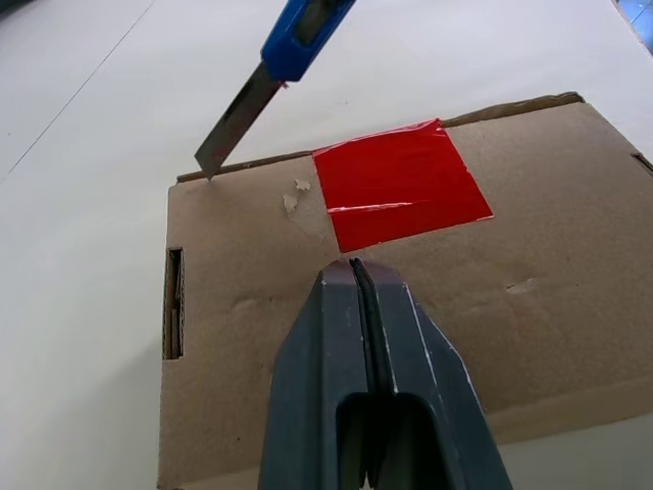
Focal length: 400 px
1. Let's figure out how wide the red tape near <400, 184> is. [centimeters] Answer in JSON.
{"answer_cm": 4.5}
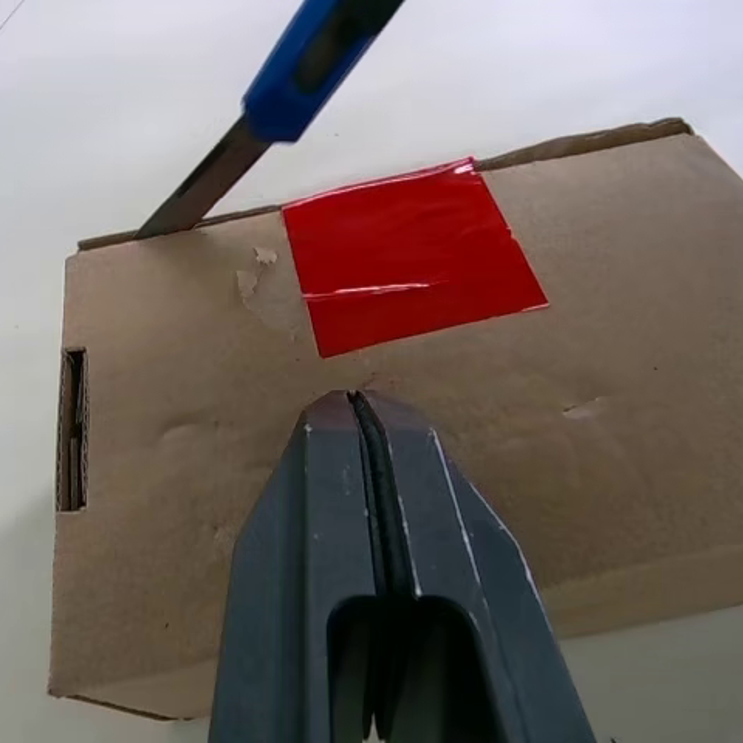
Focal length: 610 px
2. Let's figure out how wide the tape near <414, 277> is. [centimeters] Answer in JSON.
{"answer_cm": 4.4}
